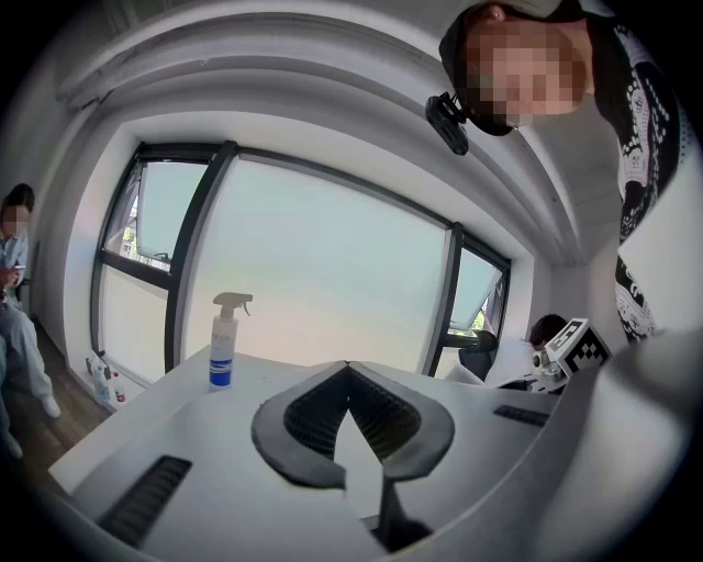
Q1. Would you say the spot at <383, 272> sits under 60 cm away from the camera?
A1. nope

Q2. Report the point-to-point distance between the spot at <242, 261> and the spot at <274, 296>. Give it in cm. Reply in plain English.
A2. My estimate is 26.2 cm.

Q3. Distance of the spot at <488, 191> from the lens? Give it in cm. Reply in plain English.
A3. About 85.9 cm from the camera.

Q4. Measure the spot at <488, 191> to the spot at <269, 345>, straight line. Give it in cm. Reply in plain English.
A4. The distance is about 171.3 cm.

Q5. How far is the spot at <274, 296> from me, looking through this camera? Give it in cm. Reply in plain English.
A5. I'd estimate 84.9 cm.

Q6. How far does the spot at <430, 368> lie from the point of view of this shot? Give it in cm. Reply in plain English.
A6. It's about 101.3 cm away.

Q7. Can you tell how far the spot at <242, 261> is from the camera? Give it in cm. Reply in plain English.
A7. The camera is 80.7 cm from the spot at <242, 261>.

